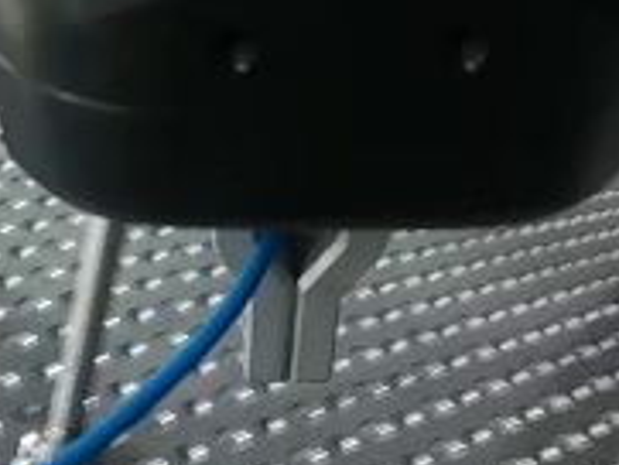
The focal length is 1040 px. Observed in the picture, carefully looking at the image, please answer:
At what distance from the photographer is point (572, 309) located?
39.6cm

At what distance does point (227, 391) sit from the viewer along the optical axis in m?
0.279

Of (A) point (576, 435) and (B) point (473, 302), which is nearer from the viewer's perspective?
(A) point (576, 435)

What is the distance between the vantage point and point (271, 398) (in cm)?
28.1

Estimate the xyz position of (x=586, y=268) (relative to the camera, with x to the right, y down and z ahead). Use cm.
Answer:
(11.2, 1.5, 43.6)

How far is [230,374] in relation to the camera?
0.285 m

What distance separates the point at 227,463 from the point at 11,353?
0.211 ft

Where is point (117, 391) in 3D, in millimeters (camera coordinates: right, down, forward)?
(-49, 41, 262)

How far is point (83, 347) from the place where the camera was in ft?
0.718

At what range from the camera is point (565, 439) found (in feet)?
1.023

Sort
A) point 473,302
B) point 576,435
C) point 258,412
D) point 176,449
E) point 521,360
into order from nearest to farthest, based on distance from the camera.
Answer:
point 176,449 < point 258,412 < point 576,435 < point 521,360 < point 473,302

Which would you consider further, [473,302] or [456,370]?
[473,302]

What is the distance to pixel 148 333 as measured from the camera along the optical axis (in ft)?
0.959

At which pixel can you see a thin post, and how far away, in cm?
(87, 323), 21.6 cm

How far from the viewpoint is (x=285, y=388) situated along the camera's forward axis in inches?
11.36

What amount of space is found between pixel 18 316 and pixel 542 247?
0.242 meters

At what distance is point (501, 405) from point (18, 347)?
5.63 inches

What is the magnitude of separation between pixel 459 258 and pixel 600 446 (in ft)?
0.372
